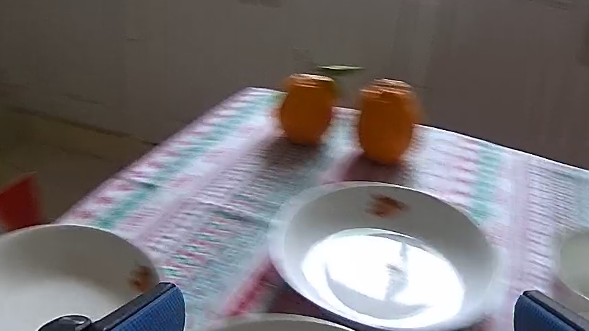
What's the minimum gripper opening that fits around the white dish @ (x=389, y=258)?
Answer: 0.180 m
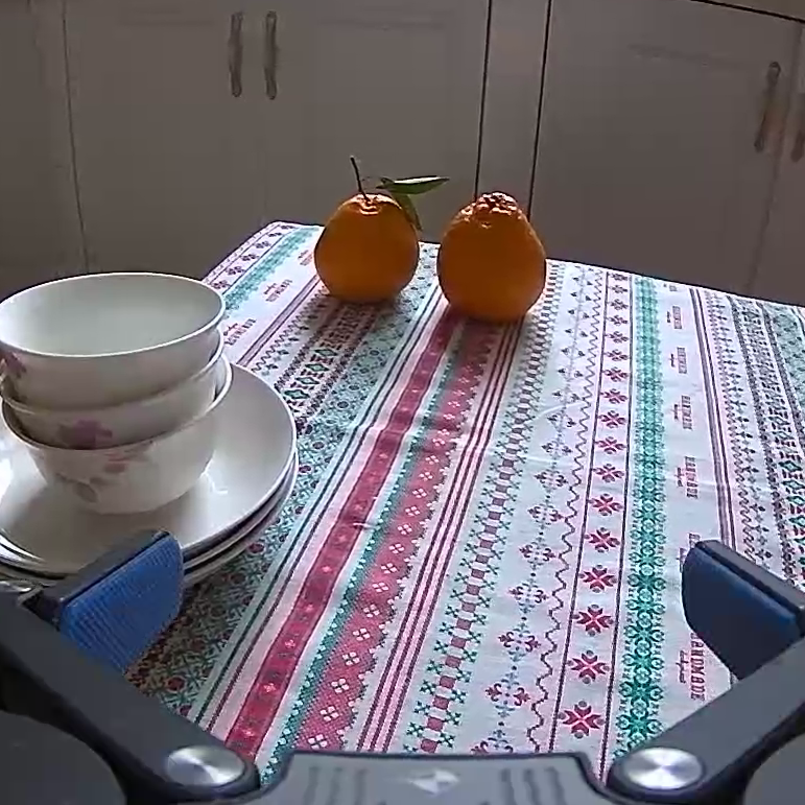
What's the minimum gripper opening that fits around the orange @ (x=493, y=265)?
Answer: 0.079 m
